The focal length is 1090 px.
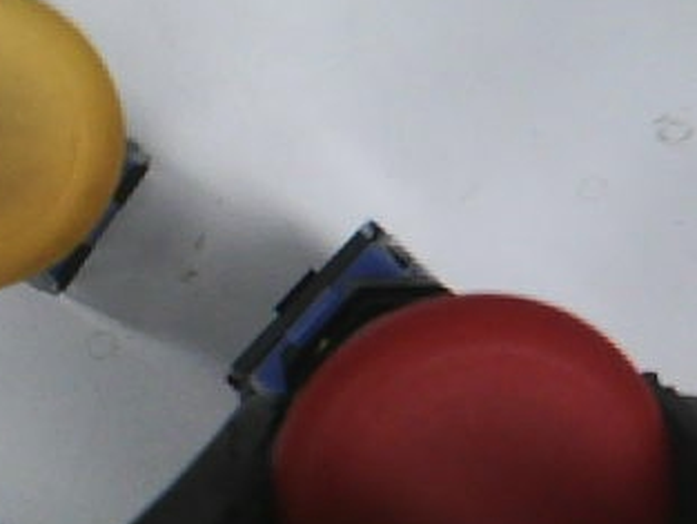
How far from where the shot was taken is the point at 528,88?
0.232 m

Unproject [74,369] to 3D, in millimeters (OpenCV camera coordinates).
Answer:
(-51, 20, 215)

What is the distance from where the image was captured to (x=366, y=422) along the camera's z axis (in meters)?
0.104

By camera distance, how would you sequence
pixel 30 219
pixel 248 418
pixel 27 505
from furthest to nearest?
1. pixel 27 505
2. pixel 30 219
3. pixel 248 418

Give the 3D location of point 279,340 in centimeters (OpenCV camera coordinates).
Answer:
(-0.9, 1.0, 14.4)

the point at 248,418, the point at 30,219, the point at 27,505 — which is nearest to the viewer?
the point at 248,418

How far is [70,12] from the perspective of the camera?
8.44 inches

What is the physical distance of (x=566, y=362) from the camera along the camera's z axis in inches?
4.17

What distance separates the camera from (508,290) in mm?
232

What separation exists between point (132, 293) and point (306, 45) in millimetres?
60

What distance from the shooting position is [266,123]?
221mm

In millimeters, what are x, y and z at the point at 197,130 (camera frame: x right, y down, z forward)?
(-30, -26, 219)

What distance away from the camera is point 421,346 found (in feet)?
0.349

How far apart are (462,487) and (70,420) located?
0.423 ft

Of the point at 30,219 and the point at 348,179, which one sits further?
the point at 348,179

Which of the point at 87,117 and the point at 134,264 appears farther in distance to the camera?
the point at 134,264

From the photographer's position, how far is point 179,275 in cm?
21.9

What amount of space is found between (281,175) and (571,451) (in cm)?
12.8

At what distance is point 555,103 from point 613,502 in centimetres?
14.3

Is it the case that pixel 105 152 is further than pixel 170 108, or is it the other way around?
pixel 170 108

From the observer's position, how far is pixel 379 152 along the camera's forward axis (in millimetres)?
226

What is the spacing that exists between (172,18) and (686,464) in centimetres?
14.7

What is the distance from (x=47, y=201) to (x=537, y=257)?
0.121 meters
